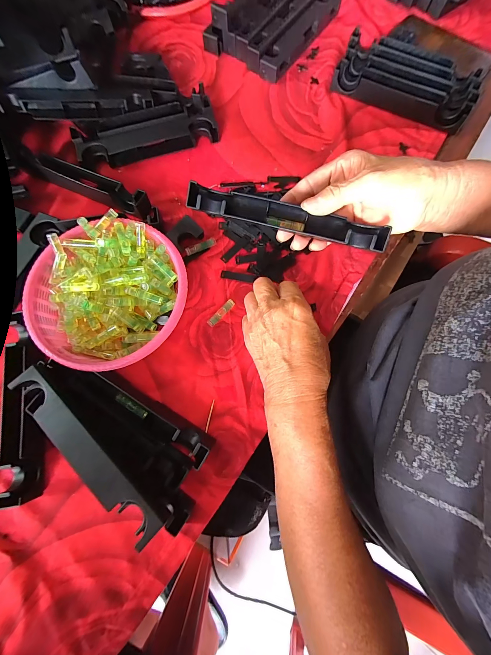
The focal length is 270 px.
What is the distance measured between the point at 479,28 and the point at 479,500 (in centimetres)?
70.1

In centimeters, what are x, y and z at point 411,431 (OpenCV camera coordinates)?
(12.4, 7.7, 20.1)

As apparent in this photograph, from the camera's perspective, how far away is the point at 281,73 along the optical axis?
414mm

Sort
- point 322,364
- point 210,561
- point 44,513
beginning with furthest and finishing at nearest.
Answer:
point 210,561 > point 44,513 > point 322,364

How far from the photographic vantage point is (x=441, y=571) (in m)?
0.174

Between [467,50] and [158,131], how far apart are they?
497 mm

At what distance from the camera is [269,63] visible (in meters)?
0.406

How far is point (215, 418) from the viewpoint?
303 millimetres

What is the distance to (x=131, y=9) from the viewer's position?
17.09 inches

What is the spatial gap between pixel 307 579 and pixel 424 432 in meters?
0.134

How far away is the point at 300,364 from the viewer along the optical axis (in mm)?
237

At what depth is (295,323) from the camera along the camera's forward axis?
25.1cm

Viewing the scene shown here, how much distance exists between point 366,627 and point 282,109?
1.886 ft

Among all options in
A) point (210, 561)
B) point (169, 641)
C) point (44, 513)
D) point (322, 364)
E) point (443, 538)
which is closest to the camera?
point (443, 538)

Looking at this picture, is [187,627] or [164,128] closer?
[164,128]

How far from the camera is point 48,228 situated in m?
0.351

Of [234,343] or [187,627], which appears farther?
[187,627]

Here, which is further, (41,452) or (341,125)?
(341,125)

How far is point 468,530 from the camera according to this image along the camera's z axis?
0.521 ft

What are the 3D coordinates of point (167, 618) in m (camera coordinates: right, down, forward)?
(-0.131, 0.488, 0.454)

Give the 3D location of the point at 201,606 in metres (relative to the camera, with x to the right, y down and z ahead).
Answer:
(-0.081, 0.519, 0.503)

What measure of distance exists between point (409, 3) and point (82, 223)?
648 millimetres

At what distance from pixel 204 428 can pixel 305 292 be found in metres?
0.199
